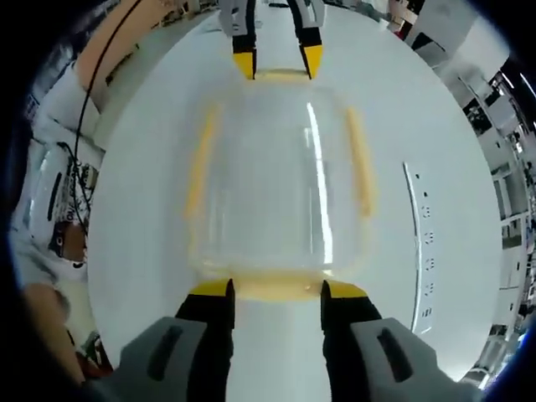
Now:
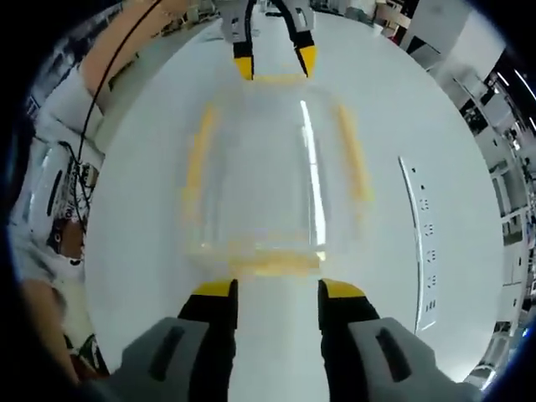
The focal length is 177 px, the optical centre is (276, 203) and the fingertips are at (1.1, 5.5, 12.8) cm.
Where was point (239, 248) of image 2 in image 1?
[243, 259]
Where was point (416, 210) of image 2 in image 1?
[418, 218]
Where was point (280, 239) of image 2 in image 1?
[284, 249]
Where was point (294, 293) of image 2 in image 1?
[296, 301]
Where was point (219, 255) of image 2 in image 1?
[223, 264]
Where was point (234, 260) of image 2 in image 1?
[238, 268]
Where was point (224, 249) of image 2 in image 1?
[228, 258]
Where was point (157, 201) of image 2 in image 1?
[159, 205]
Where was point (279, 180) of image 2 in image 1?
[283, 186]
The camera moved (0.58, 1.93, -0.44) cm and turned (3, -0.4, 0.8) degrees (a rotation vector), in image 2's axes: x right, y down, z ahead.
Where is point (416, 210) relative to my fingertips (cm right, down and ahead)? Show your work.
Same point in image 1: (418, 218)
Lens distortion: too large to triangulate
Estimated depth ≈ 20.9 cm
Right of the camera ≈ 21.5 cm
Down from the camera ≈ 1.0 cm
Offset = (right, down, depth) − fingertips = (21.5, 1.0, 20.9) − (1.1, 5.5, 12.8) = (20.4, -4.5, 8.1) cm
Between the fingers? no
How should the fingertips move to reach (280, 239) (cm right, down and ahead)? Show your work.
Same point in image 1: (284, 249)
Lens distortion: small
Corrected for the turn = (284, 249) rotated by (-3, 0.4, -0.8) degrees = (286, 259)
Parallax in y = 259 − 239 = 20 px
Pixels from centre = 259 − 203 = 56 px
Depth = (focal length × move down − pixels from centre × move ahead) ÷ parallax = (177 × 1.93 − 56 × (-0.44)) ÷ 20 = (341.61 − (-24.64)) ÷ 20 = 366.25 ÷ 20 = 18.3 cm
Right of the camera = (x − centre x) × depth ÷ focal length = (280 − 276) × 18.3 ÷ 177 = 0.4 cm
Down from the camera = (y − centre y) × depth ÷ focal length = (239 − 203) × 18.3 ÷ 177 = 3.7 cm
Offset = (right, down, depth) − fingertips = (0.4, 3.7, 18.3) − (1.1, 5.5, 12.8) = (-0.7, -1.8, 5.5) cm
Between the fingers? no
